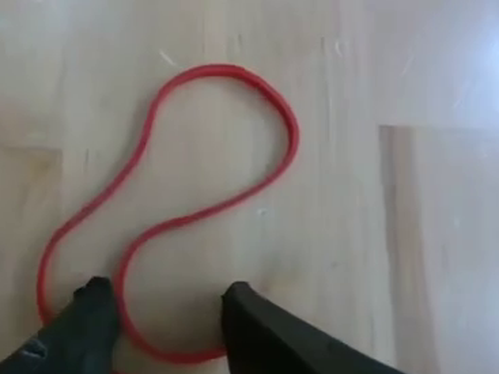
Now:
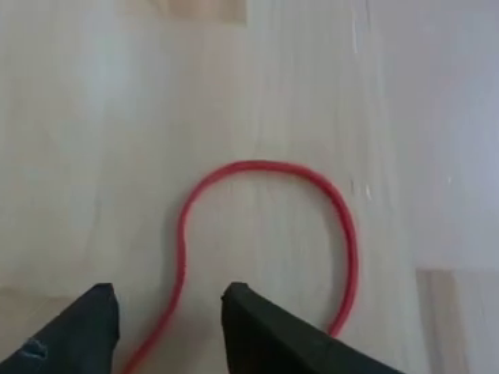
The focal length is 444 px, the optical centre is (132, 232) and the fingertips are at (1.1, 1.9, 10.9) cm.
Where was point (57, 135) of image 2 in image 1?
out of view
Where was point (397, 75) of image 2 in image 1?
out of view
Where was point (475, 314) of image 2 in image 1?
[430, 170]
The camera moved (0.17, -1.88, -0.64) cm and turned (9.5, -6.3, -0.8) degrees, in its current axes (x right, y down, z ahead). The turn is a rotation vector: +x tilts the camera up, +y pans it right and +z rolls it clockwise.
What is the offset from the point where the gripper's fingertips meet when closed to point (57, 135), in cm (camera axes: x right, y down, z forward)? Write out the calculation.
Match in image 1: out of view, so can't triangulate
Estimated depth ≈ 13.2 cm
Right of the camera = (x - centre x) · depth / focal length = (57 - 132) · 13.2 / 444 = -2.2 cm
Down from the camera = (y - centre y) · depth / focal length = (135 - 232) · 13.2 / 444 = -2.9 cm
Offset = (right, down, depth) - fingertips = (-2.2, -2.9, 13.2) - (1.1, 1.9, 10.9) = (-3.3, -4.8, 2.3) cm
Between the fingers? no
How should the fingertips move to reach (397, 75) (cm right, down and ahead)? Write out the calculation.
Match in image 1: out of view, so can't triangulate
Estimated depth ≈ 14.0 cm
Right of the camera ≈ 8.5 cm
Down from the camera ≈ -5.0 cm
Offset = (right, down, depth) - fingertips = (8.5, -5.0, 14.0) - (1.1, 1.9, 10.9) = (7.4, -6.9, 3.1) cm
Between the fingers? no
